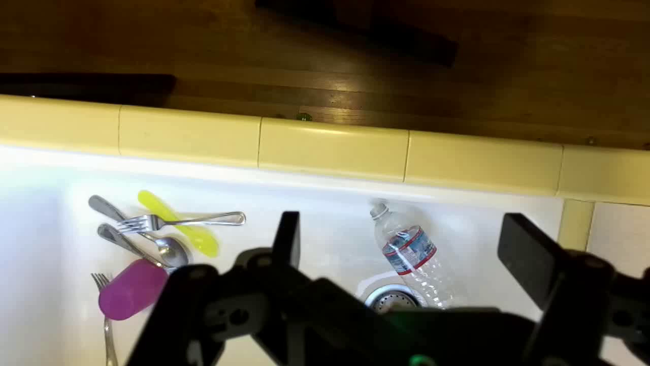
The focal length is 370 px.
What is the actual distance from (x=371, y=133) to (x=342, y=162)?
1.69 inches

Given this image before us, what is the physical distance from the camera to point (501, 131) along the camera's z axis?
1.259 metres

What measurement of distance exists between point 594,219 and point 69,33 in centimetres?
157.8

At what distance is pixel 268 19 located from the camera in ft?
4.086

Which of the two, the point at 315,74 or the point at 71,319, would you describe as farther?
the point at 315,74

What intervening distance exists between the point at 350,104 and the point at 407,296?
2.692 ft

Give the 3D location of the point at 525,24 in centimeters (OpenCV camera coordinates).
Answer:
(63.8, -51.7, 120.5)

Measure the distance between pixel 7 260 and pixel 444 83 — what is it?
1.197 metres

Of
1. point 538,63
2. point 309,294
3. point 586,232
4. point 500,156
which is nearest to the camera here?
point 309,294

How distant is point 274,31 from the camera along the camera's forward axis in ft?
4.108

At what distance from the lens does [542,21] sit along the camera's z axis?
1.200m

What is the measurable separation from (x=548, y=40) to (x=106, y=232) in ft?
4.415

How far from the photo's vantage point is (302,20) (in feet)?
4.034

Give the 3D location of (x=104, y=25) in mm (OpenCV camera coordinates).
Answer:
(-762, -544, 1275)

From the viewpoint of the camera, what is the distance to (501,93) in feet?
4.078

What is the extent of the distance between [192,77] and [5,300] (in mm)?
928

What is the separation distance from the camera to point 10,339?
21.28 inches

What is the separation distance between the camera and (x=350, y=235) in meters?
0.590

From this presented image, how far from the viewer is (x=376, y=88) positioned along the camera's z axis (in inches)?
49.97

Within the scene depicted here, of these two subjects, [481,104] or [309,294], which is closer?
[309,294]

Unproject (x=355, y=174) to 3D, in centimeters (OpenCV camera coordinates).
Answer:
(3.0, -1.0, 39.7)

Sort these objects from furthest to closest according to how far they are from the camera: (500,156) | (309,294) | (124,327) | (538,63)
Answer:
(538,63)
(124,327)
(500,156)
(309,294)
